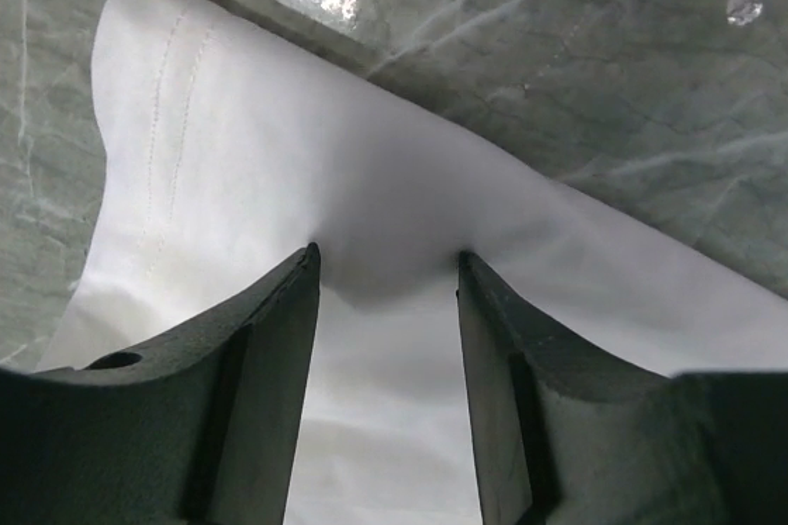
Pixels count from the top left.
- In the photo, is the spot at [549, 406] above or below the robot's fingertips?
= below
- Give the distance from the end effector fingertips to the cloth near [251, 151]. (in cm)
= 4.6
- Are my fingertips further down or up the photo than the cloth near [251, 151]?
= down
